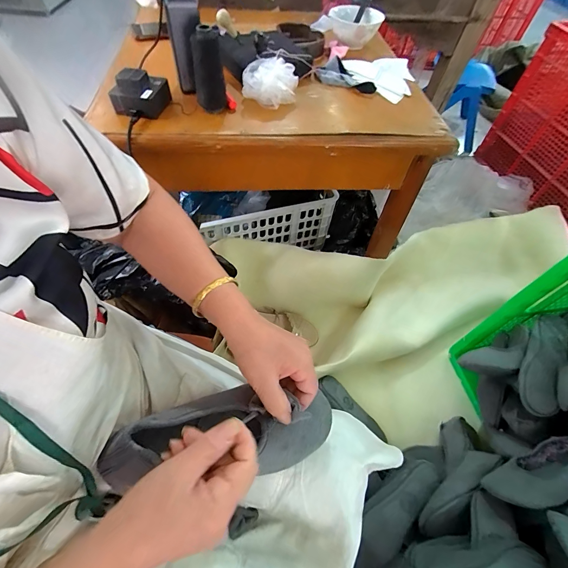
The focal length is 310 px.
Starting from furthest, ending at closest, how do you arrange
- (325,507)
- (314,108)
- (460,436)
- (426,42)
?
(426,42) > (460,436) > (314,108) > (325,507)

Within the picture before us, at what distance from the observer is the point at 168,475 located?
23.3 centimetres

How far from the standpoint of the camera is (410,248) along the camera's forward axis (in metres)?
1.011

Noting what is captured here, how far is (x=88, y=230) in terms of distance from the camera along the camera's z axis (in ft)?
1.045

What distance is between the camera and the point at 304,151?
52.4 centimetres

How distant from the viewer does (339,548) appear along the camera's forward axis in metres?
0.366

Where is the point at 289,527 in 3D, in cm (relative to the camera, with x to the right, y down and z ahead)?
(0.7, 30.6, 38.9)

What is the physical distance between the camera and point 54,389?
229 millimetres

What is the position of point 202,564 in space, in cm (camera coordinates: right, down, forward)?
(-8.1, 28.0, 31.0)

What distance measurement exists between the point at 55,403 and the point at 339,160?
19.92 inches

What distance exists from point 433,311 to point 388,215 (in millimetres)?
376

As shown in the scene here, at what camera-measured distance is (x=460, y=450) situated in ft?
2.218

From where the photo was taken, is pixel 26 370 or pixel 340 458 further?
pixel 340 458

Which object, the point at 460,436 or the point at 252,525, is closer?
the point at 252,525

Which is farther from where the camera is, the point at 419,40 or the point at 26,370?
the point at 419,40

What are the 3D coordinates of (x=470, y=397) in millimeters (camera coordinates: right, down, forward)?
(522, 317, 865)

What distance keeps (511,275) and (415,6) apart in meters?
0.889

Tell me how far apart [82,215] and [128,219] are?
47mm

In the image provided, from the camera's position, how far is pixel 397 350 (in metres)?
0.873

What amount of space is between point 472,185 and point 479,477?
1.007 metres

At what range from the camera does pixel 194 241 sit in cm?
35.0

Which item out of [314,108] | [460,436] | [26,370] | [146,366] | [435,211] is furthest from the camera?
[435,211]

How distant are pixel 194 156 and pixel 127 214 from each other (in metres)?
0.228
